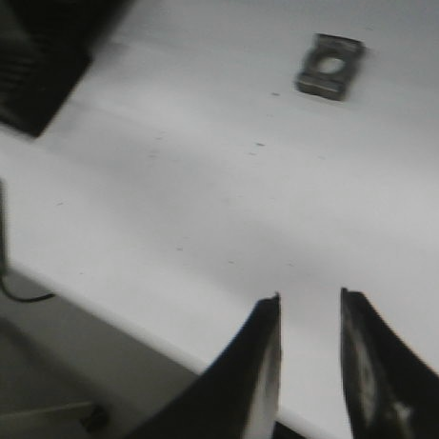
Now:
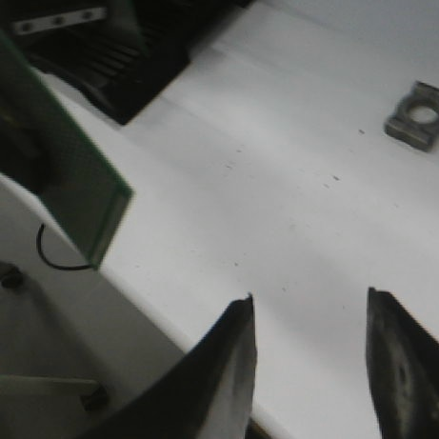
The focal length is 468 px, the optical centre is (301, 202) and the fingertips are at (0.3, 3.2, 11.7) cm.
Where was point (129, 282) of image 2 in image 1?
[76, 290]
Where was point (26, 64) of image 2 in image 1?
out of view
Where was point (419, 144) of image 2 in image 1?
[331, 94]
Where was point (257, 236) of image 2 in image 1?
[195, 218]
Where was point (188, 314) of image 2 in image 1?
[144, 309]
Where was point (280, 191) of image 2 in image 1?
[208, 169]
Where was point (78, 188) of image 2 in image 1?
out of view
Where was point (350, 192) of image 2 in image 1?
[277, 155]
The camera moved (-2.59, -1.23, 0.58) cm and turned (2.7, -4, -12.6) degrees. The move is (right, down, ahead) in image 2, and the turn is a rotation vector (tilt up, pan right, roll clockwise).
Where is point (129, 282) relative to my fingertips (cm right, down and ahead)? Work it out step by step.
In image 1: (76, 290)
Lens distortion: small
With the camera's turn undone = (76, 290) rotated by (-2.7, 4, 12.6) degrees = (98, 263)
Shift in x = 98 - 129 = -31 px
Pixels from centre = 98 - 301 = -203 px
Depth = (focal length * move right - pixels from centre * move ahead) / shift = (468 * (-2.59) - (-203) * 0.58) / (-31) = (-1212.12 - (-117.74)) / (-31) = -1094.38 / (-31) = 35.3 cm
Right of the camera = (x - centre x) * depth / focal length = (129 - 301) * 35.3 / 468 = -13.0 cm
Down from the camera = (y - centre y) * depth / focal length = (282 - 202) * 35.3 / 468 = 6.0 cm
Offset = (right, down, depth) - fingertips = (-13.0, 6.0, 35.3) - (0.3, 3.2, 11.7) = (-13.3, 2.8, 23.6) cm
Between the fingers? no
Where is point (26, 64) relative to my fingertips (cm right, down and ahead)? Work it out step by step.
In image 1: out of view, so can't triangulate
Depth ~ 14.5 cm
Right of the camera = (x - centre x) * depth / focal length = (26 - 301) * 14.5 / 468 = -8.5 cm
Down from the camera = (y - centre y) * depth / focal length = (64 - 202) * 14.5 / 468 = -4.3 cm
Offset = (right, down, depth) - fingertips = (-8.5, -4.3, 14.5) - (0.3, 3.2, 11.7) = (-8.8, -7.5, 2.8) cm
Between the fingers? no
